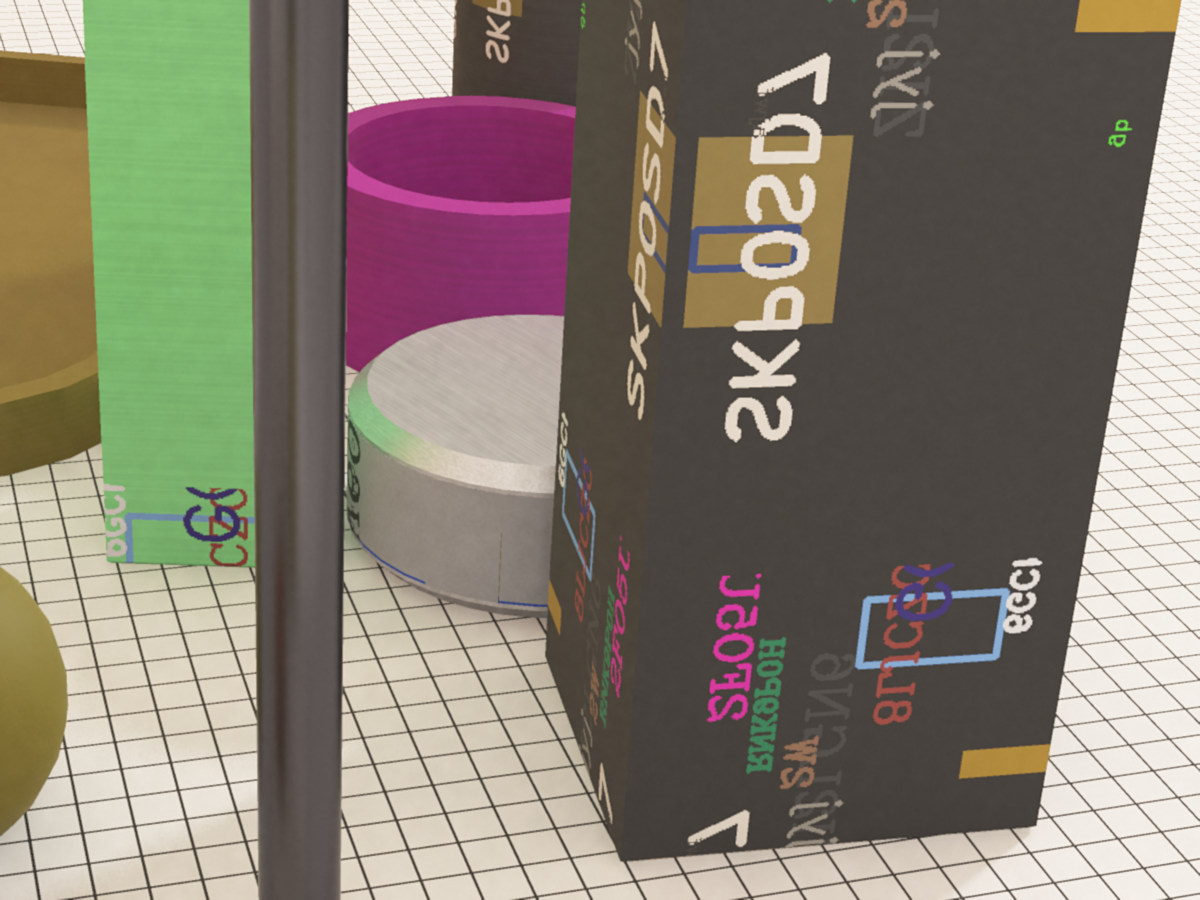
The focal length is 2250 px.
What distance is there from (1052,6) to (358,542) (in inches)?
8.07

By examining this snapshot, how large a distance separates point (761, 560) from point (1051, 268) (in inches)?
2.60

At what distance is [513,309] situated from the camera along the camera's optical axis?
548 millimetres

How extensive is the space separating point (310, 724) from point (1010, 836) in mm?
153

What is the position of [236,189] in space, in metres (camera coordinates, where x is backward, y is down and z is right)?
(-0.436, -0.051, -0.071)

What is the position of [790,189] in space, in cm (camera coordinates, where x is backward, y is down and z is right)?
(-33.9, -3.9, 2.9)

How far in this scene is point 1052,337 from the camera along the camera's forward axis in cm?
36.0

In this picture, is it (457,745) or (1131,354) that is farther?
(1131,354)

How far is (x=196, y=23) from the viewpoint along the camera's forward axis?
16.60 inches

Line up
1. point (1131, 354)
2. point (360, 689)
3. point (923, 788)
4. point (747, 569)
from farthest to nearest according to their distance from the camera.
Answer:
1. point (1131, 354)
2. point (360, 689)
3. point (923, 788)
4. point (747, 569)

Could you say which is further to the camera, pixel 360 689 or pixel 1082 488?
pixel 360 689

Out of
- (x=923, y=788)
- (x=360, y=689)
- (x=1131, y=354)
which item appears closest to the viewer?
(x=923, y=788)

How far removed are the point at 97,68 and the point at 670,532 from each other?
0.150 metres

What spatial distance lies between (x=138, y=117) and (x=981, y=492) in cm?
17.7

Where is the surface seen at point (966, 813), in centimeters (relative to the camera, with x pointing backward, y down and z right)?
(-40.1, 6.5, 6.5)

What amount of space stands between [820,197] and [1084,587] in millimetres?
178

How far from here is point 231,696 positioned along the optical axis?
43.0 cm

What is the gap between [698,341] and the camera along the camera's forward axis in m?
0.347

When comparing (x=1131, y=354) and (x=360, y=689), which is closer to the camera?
(x=360, y=689)

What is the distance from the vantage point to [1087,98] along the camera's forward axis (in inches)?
13.50

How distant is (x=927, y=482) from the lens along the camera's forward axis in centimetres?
36.8

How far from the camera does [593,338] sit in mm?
392

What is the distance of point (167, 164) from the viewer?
0.434m
